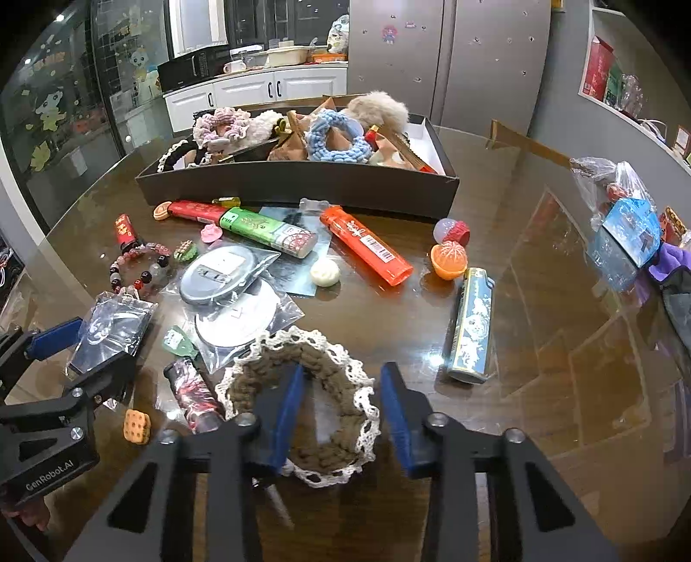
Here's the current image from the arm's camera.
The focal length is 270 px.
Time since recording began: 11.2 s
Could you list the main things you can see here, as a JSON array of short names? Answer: ["glass-topped table", "long open box", "hair ties", "beaded bracelet", "lighters", "round items in clear plastic bags", "small fruit-shaped pieces", "white cabinets", "microwave", "gripper jaws"]
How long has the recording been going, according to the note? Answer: The recording has been going for 11.2 seconds.
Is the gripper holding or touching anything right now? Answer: The blue-tipped jaws are open around the brown hair tie with the white lacy edge, but they don't clearly seem to be gripping it.
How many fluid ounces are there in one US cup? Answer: 8 fluid ounces
How much distance separates the camera from the point @ 112,324? Answer: 14.0 cm
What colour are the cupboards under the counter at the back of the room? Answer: The cupboards at the back are white.
